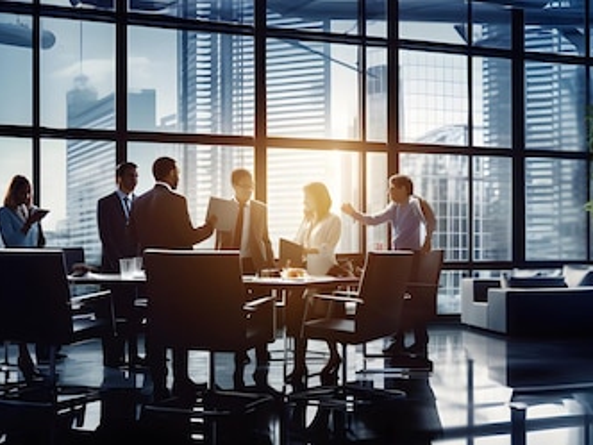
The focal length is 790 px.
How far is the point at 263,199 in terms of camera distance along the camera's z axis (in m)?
8.88

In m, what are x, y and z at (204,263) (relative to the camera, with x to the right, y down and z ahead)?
(-0.46, 0.21, 3.97)

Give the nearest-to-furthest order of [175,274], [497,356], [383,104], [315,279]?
[175,274] → [315,279] → [497,356] → [383,104]

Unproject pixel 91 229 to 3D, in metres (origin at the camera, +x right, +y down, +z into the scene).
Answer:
(-2.16, 0.08, 8.33)

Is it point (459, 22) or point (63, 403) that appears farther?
point (459, 22)

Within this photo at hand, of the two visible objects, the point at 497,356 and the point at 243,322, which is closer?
the point at 243,322

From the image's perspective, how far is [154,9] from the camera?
8.56 meters

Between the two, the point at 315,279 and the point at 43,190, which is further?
the point at 43,190

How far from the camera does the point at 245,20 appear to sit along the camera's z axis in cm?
895

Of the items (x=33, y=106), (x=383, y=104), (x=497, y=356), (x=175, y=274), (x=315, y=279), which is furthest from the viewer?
(x=383, y=104)

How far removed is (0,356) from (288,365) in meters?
2.58

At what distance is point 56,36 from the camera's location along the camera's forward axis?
822cm

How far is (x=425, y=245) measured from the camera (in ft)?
21.5

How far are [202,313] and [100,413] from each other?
37.6 inches

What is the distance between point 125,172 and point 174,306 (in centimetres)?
205

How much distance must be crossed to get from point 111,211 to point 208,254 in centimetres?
217

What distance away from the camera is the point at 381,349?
7131 millimetres

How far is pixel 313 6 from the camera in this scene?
9179mm

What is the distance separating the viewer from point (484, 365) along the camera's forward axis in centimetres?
625

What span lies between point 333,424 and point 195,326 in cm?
90

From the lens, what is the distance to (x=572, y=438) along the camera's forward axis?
386 centimetres

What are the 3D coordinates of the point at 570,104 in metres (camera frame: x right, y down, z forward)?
(3.56, -1.53, 10.20)

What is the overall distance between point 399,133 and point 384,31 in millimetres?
1229
